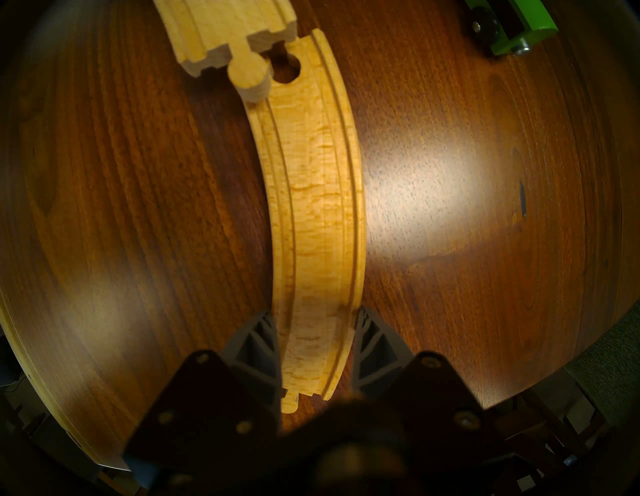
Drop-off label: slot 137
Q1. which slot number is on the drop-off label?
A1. The label says slot 137.

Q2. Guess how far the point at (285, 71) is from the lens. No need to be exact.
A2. 10 cm

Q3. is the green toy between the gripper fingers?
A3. No, it's off at the upper right, away from the fingers.

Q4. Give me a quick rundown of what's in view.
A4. A gripper is holding or straddling a curved wooden toy train track piece on a brown wood table. A second track piece sits at the top, with its round peg close to the curved piece's socket but not seated in it. Part of a green toy with dark wheels shows at the upper right.

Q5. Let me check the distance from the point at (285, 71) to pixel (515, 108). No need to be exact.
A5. 11 cm

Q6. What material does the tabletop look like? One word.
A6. Wood

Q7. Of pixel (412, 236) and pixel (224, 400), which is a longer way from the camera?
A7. pixel (412, 236)

